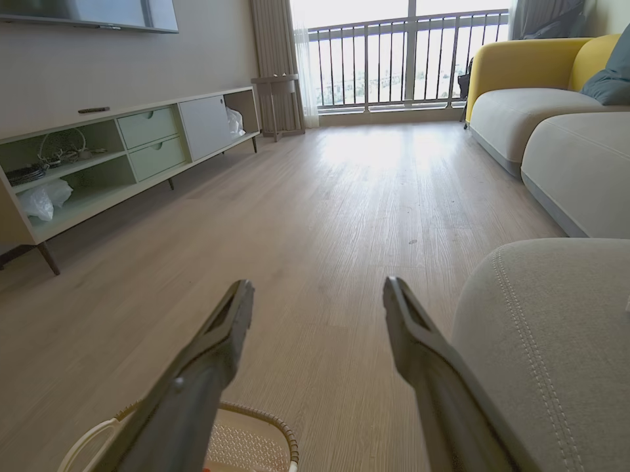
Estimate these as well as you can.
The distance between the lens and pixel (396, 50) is 3.18 m.
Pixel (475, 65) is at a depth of 2.33 m.
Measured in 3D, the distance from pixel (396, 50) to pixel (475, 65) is 1.10 m.
